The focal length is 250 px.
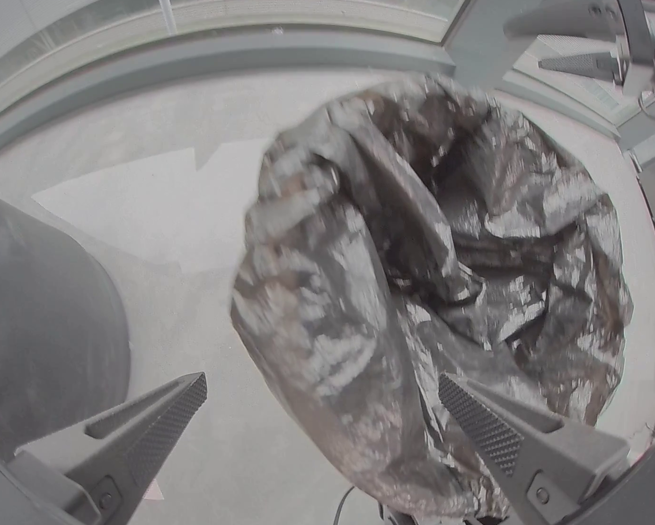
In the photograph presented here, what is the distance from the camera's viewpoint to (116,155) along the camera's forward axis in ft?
1.017

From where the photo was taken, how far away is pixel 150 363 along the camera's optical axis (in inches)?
10.15

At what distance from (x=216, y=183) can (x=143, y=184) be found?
119 millimetres

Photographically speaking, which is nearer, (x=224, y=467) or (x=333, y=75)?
(x=224, y=467)

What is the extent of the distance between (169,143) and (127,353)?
0.322m

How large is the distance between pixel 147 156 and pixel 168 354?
12.03 inches

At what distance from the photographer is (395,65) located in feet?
1.518

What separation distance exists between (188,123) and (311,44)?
0.957 ft

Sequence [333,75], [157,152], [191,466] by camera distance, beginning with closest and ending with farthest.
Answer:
1. [191,466]
2. [157,152]
3. [333,75]

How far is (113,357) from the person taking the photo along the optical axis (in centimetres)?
23.9

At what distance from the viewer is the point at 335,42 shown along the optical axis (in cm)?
40.3

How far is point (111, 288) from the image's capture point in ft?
0.870

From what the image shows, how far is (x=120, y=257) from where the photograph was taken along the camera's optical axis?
0.280 metres

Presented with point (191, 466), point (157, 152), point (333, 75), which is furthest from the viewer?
point (333, 75)

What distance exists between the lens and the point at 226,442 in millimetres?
264

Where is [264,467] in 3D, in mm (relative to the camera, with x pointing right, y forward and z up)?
(-82, 264, -273)

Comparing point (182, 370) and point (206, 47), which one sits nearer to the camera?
point (182, 370)

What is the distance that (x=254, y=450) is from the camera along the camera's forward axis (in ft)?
0.882

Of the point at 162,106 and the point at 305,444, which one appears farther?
the point at 162,106

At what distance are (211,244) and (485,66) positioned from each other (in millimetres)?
651

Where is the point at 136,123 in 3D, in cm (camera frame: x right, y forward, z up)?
(-34.3, 33.0, 24.8)

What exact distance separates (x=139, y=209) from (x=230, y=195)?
140mm

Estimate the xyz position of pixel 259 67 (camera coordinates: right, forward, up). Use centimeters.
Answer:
(-13.4, 40.0, 39.1)
